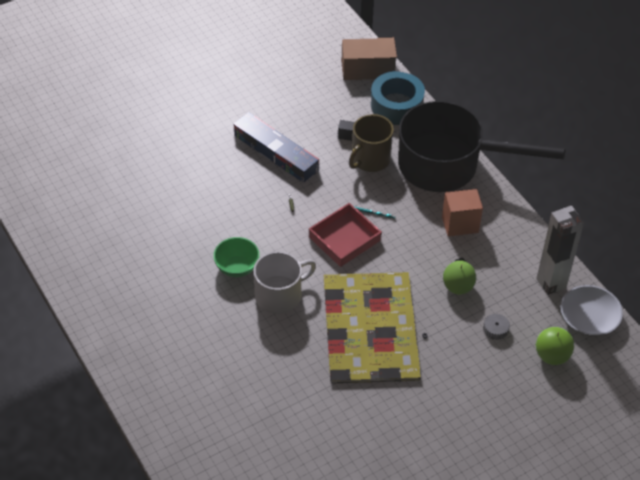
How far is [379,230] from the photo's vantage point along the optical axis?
8.534ft

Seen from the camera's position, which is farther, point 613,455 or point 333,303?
point 333,303

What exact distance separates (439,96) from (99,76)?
1.548m

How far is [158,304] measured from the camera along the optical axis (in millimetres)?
2514

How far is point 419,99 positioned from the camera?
2.800 metres

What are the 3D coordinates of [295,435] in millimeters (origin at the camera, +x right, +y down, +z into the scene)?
(-43, 345, 2339)

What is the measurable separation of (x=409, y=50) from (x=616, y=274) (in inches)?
41.90

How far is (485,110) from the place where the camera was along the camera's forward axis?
13.601 ft

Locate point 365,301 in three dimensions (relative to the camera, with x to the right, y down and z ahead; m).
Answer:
(0.086, 0.117, 2.511)

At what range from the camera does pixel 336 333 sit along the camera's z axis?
2.464 metres

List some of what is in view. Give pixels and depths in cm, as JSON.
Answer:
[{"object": "mug", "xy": [279, 281], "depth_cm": 254.7}, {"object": "block", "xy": [462, 212], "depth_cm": 257.5}]

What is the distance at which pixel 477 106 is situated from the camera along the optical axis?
13.636 feet

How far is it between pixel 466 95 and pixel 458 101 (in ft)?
0.126

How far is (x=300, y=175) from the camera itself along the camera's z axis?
270.0 cm

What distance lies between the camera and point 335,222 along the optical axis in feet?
8.672

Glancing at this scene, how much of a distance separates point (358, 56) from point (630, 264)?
4.265 ft

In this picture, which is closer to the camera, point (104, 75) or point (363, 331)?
point (363, 331)

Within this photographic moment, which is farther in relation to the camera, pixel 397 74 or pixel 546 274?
pixel 397 74
